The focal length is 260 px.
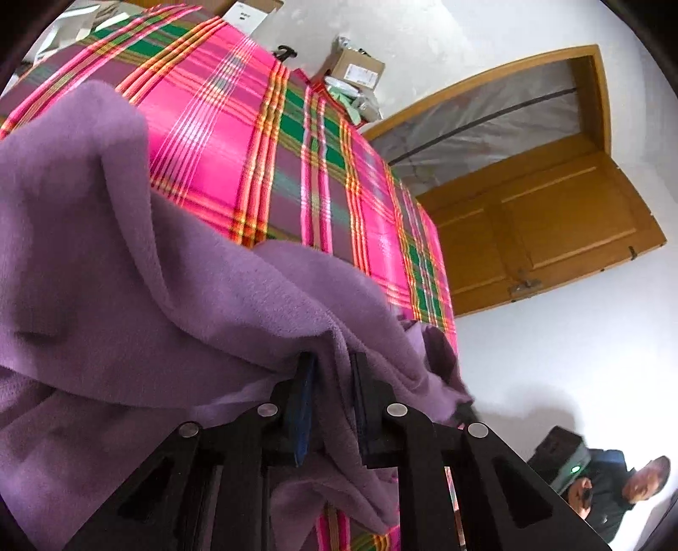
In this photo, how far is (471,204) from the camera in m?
1.541

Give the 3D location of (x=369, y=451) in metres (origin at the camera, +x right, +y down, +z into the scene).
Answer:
(0.009, 0.045, 0.063)

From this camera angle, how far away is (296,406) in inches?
3.02

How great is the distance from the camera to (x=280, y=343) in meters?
0.119

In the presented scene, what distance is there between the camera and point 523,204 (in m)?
1.255

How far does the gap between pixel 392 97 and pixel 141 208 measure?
131.5 cm

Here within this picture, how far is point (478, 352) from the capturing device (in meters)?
1.298

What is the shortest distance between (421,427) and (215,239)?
0.370 feet

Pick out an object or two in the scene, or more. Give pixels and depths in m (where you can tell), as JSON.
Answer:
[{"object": "purple fleece garment", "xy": [127, 276], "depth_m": 0.095}, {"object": "person", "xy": [615, 492]}, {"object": "wooden door", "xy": [547, 229], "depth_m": 1.095}]

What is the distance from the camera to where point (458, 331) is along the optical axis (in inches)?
56.60

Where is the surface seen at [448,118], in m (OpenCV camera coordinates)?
(0.701, -1.093, 1.274)

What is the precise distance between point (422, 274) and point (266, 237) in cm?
32.2

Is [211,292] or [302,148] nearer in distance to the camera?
[211,292]

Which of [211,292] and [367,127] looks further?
[367,127]

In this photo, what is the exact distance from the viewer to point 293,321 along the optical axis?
0.114 m

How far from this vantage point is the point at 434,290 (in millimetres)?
473

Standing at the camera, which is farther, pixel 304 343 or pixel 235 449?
pixel 304 343

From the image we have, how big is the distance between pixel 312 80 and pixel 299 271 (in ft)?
3.677
